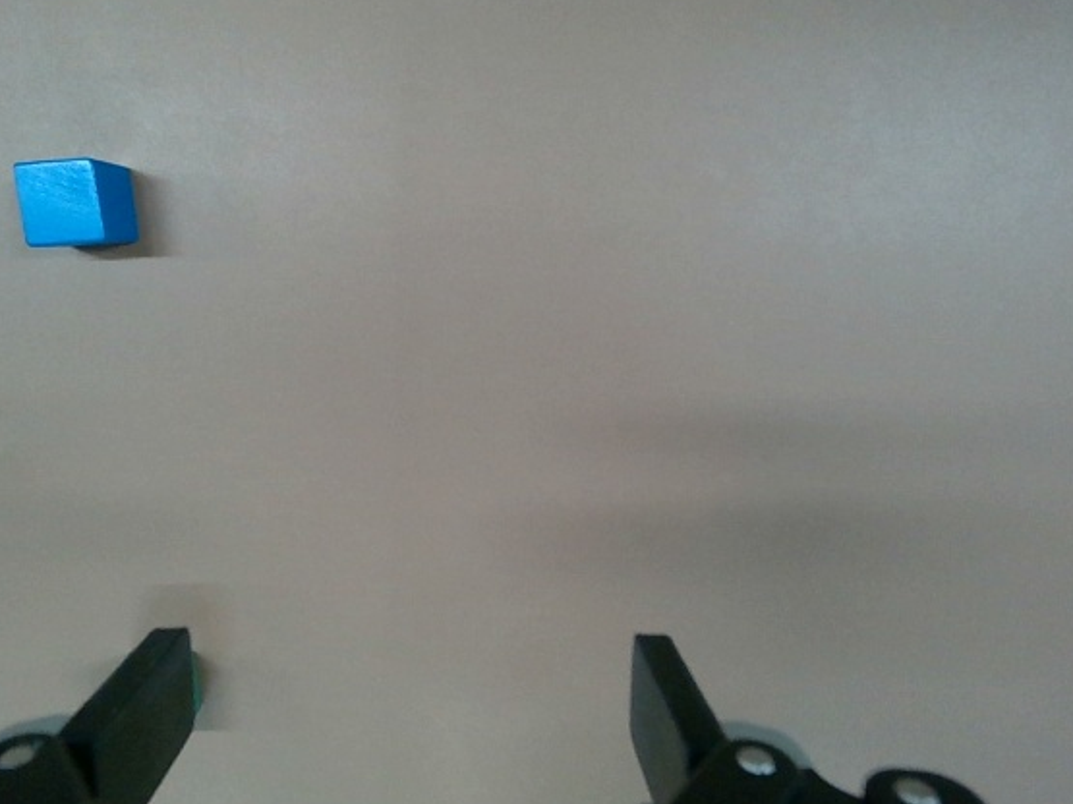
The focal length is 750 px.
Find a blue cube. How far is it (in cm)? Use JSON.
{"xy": [74, 201], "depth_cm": 44.5}
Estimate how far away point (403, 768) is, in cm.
57.3
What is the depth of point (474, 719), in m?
0.565
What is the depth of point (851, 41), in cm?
47.9
